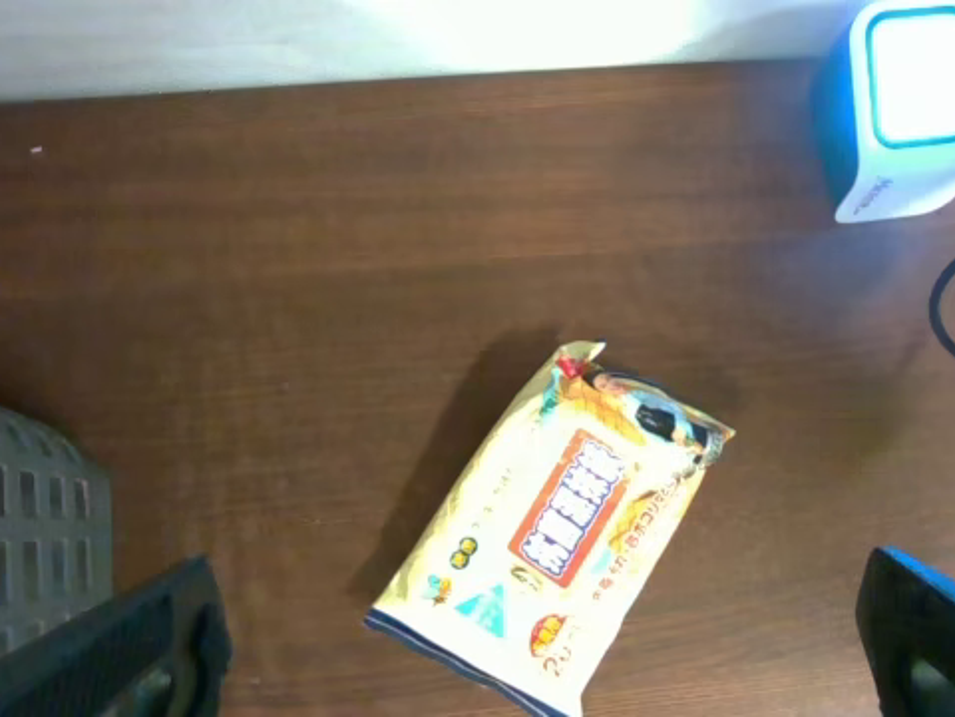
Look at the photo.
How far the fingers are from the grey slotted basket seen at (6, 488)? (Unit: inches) My estimate: 13.0 inches.
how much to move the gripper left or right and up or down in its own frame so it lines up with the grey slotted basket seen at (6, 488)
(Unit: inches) The gripper should go 10.1 inches left and 4.6 inches down.
